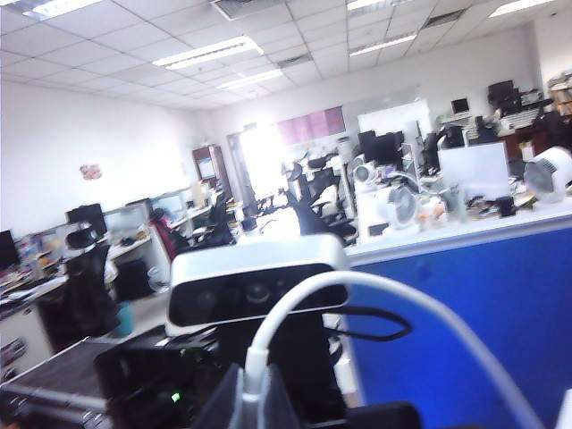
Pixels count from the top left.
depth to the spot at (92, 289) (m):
2.96
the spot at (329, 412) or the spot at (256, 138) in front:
spot at (329, 412)
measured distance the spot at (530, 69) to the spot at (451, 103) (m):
1.24
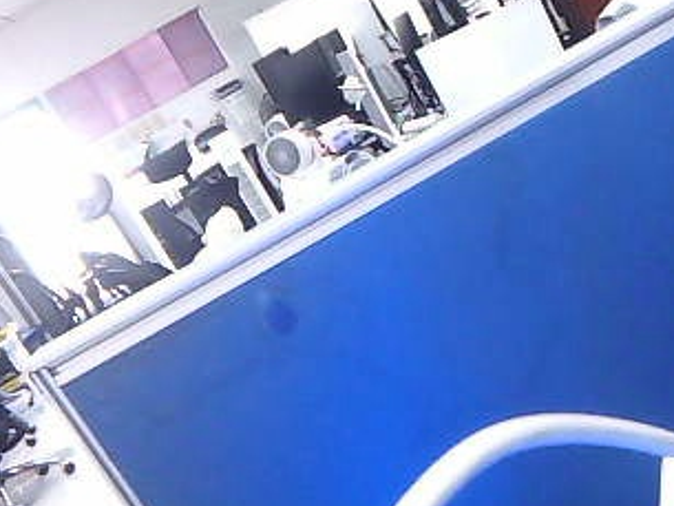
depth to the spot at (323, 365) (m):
0.60
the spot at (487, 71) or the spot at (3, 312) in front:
spot at (487, 71)
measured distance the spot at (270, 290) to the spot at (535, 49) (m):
1.94
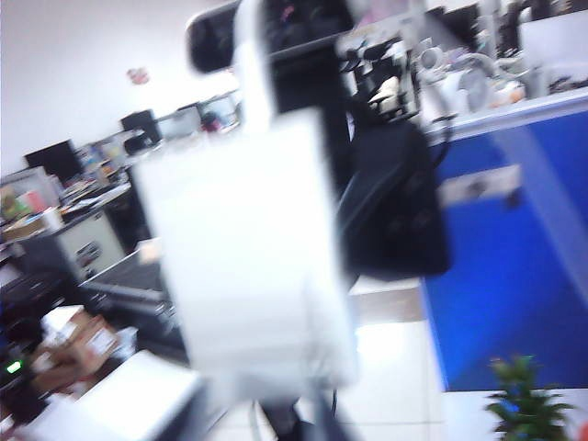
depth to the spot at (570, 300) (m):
0.60
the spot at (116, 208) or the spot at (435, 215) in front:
spot at (435, 215)
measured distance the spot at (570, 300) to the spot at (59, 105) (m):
4.15
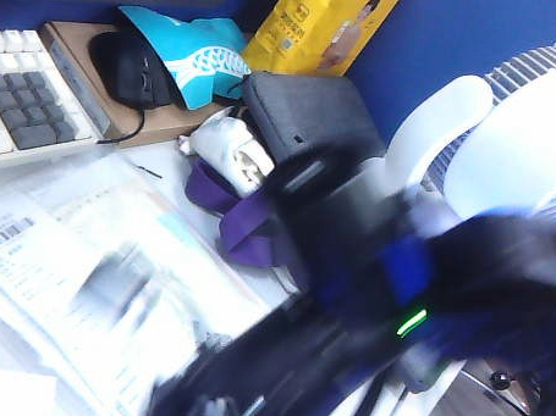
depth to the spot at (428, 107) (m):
0.55
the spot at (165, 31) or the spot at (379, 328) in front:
spot at (379, 328)
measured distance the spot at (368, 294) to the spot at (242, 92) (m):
0.46
